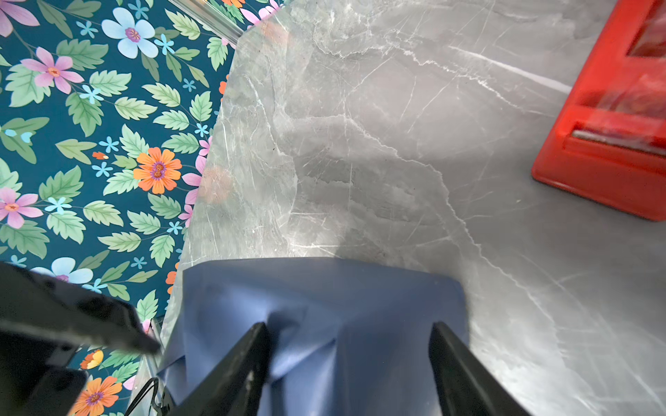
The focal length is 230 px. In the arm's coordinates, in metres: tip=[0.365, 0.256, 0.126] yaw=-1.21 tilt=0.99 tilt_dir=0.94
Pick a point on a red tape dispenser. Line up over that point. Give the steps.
Red tape dispenser: pixel (602, 155)
Where the gripper would land: (345, 334)
Offset right in the image: about 0.095 m
Offset up in the image: about 0.066 m
Image right, in the arm's axes = (cos(yaw), sin(yaw)) = (cos(-1.21), sin(-1.21)) = (0.353, -0.936)
Image up, in the arm's axes = (-sin(yaw), cos(yaw)) = (0.936, 0.353)
Move = offset right * image right + offset up * image up = 0.095 * (0.353, -0.936) + 0.066 * (0.936, 0.353) = (0.095, -0.066) m
Goal = tip + move = (0.365, 0.256) + (0.095, -0.066) = (0.460, 0.190) m
Length of the move = sqrt(0.095^2 + (-0.066)^2) = 0.116 m
Lined up already (within 0.02 m)? 0.116 >= 0.02, so no
